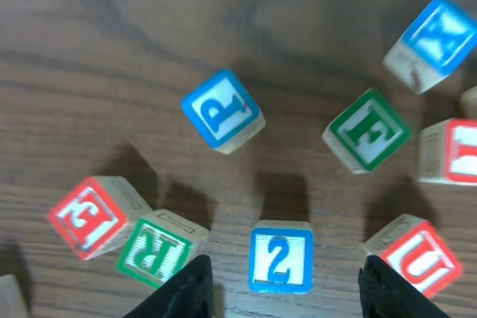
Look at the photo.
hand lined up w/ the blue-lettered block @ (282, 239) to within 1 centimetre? No
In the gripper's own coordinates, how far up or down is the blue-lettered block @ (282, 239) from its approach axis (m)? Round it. 0.03 metres down
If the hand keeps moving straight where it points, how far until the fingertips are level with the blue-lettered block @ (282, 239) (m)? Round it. 0.05 metres
